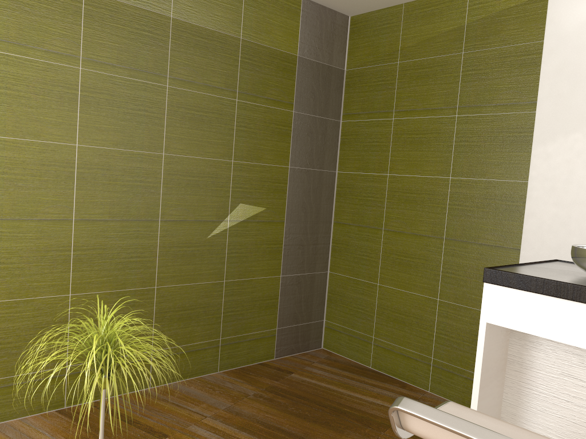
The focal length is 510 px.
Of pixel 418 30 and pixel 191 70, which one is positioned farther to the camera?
pixel 418 30

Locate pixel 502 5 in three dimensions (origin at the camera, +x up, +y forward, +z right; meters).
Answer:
(1.34, 3.17, 1.31)

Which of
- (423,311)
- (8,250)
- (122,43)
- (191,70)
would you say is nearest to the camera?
(8,250)

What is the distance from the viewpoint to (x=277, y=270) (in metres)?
3.87

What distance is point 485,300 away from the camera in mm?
1829

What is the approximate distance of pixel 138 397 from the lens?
3.11 meters

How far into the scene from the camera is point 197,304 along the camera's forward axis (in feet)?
11.2

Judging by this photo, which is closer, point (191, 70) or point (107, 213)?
point (107, 213)

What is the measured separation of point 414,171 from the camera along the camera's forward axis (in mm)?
3642

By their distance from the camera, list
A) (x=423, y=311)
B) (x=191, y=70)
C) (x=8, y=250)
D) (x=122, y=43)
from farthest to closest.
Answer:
(x=423, y=311) → (x=191, y=70) → (x=122, y=43) → (x=8, y=250)

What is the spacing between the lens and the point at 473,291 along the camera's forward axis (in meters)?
3.30

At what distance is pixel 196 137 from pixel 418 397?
228 cm

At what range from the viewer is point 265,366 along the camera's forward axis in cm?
380

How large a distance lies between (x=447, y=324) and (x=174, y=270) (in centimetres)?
185

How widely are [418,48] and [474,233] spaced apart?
4.53 feet

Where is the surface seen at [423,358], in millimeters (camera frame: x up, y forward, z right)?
(-981, 3571, 920)

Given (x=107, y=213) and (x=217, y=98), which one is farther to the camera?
(x=217, y=98)

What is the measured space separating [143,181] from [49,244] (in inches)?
25.3

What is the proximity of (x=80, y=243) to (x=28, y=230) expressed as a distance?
0.29 meters

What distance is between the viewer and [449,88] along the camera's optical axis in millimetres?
3436

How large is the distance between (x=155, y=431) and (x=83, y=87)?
6.25 feet

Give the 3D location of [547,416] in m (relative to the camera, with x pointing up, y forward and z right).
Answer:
(-0.73, 1.86, 0.94)

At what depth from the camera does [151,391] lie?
3210 mm
